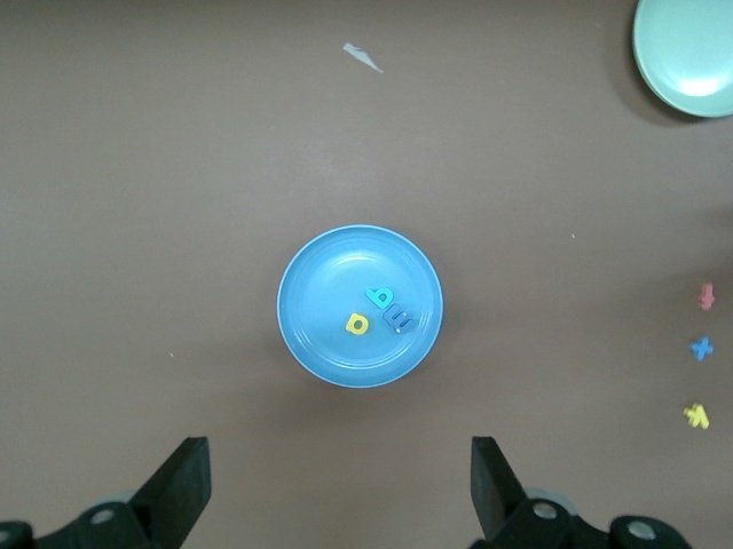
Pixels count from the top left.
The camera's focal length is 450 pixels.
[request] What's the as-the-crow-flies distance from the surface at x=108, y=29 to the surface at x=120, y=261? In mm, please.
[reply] 268 millimetres
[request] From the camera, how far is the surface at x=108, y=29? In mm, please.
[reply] 506 millimetres
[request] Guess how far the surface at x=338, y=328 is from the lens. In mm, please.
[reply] 552 millimetres
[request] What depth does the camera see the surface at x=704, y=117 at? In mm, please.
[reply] 562 millimetres
